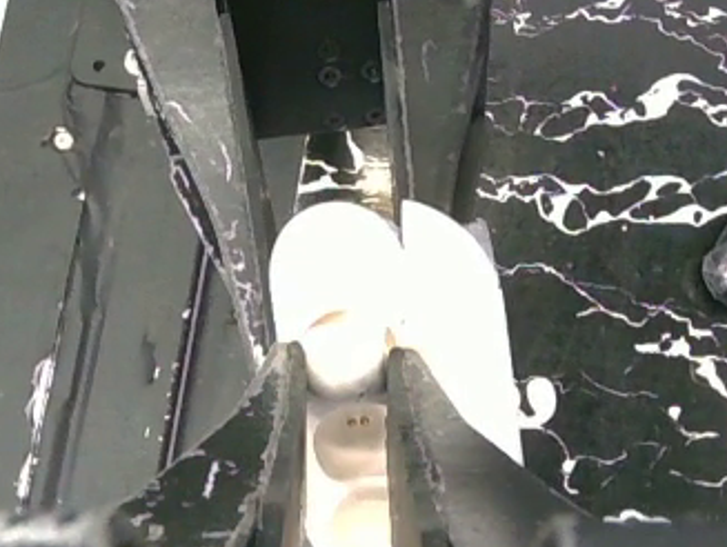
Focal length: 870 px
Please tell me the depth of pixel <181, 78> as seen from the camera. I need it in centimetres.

15.2 centimeters.

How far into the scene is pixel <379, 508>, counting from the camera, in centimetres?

15.4 centimeters.

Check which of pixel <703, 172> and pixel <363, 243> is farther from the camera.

Pixel <703, 172>.

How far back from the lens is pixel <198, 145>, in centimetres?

15.5 centimeters.

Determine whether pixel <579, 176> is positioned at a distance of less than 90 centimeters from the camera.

Yes.

